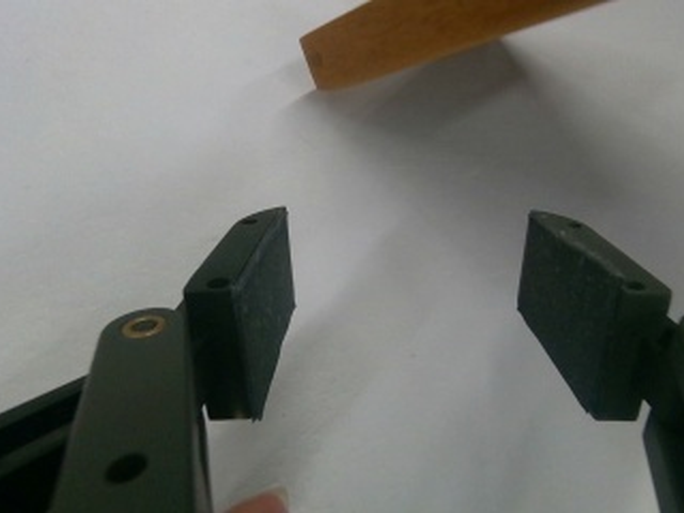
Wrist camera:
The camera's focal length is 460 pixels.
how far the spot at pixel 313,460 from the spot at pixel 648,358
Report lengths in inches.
3.1in
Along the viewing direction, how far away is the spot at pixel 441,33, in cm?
13.7cm
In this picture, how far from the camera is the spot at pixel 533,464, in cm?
12.0cm
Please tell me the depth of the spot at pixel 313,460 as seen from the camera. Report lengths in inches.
4.5in
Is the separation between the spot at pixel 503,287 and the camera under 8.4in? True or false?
true
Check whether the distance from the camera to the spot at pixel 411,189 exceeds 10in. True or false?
false
